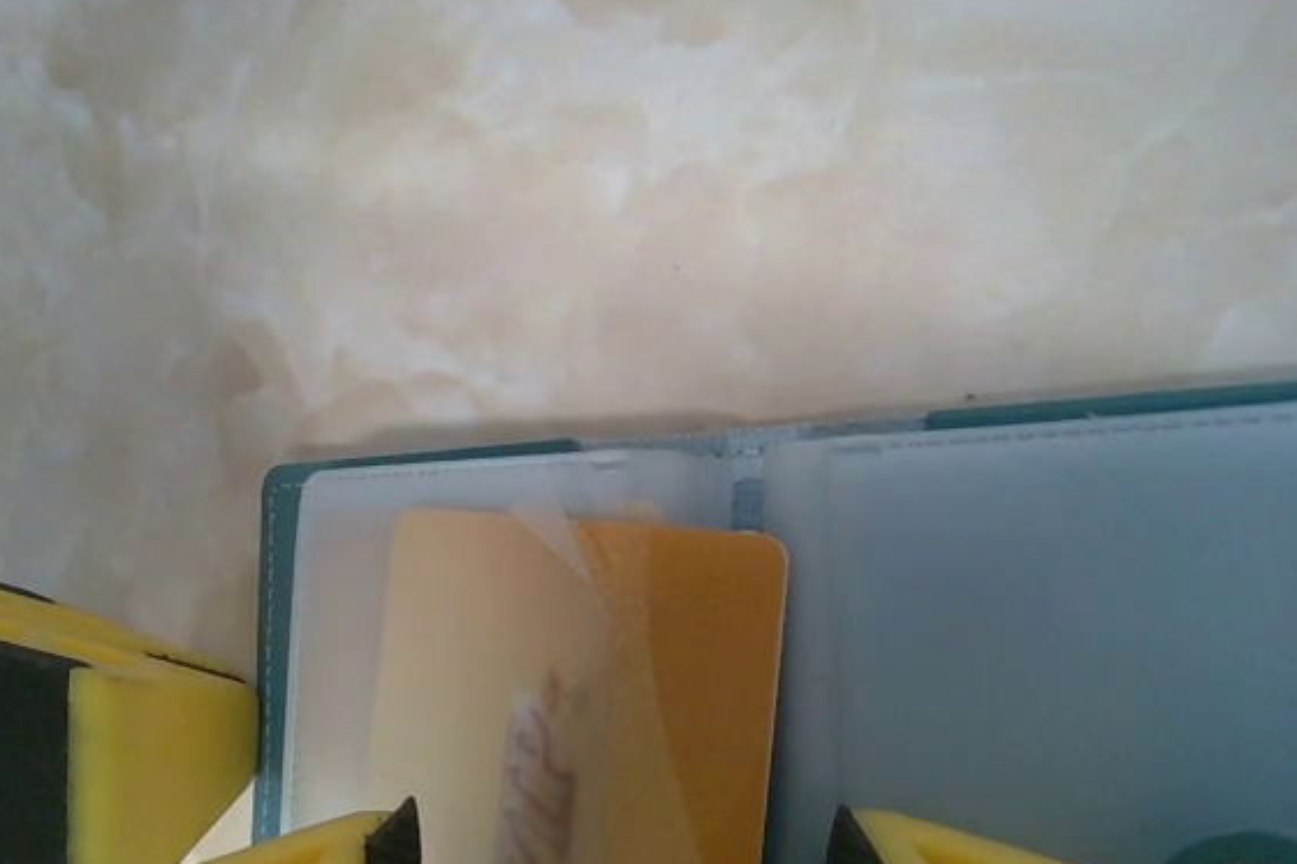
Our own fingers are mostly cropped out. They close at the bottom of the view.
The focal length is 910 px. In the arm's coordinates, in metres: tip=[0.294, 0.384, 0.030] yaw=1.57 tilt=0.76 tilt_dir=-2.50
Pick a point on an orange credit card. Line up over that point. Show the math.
Orange credit card: at (698, 735)
Going straight down, the gripper lands at: (644, 847)
Offset right in the image: about 0.007 m
Offset up in the image: about 0.012 m
Image right, in the arm's axes = (cos(yaw), sin(yaw)) = (cos(1.57), sin(1.57)) = (0.001, 1.000)
Image up, in the arm's axes = (-sin(yaw), cos(yaw)) = (-1.000, 0.001)
Move = offset right * image right + offset up * image up = 0.007 * (0.001, 1.000) + 0.012 * (-1.000, 0.001) = (-0.012, 0.007) m
Goal = tip + move = (0.294, 0.384) + (-0.012, 0.007) = (0.282, 0.391) m
Distance to move = sqrt((-0.012)^2 + 0.007^2) = 0.014 m
Lined up before the move (within 0.02 m)? 0.014 < 0.02, so yes
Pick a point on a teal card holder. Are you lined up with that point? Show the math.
Teal card holder: at (987, 642)
Going straight down, the gripper lands at: (644, 847)
Offset right in the image: about 0.034 m
Offset up in the image: about 0.022 m
Image right, in the arm's axes = (cos(yaw), sin(yaw)) = (cos(1.57), sin(1.57)) = (0.001, 1.000)
Image up, in the arm's axes = (-sin(yaw), cos(yaw)) = (-1.000, 0.001)
Move = offset right * image right + offset up * image up = 0.034 * (0.001, 1.000) + 0.022 * (-1.000, 0.001) = (-0.022, 0.034) m
Goal = tip + move = (0.294, 0.384) + (-0.022, 0.034) = (0.272, 0.418) m
Distance to move = sqrt((-0.022)^2 + 0.034^2) = 0.040 m
Lined up (within 0.02 m)? 0.040 >= 0.02, so no
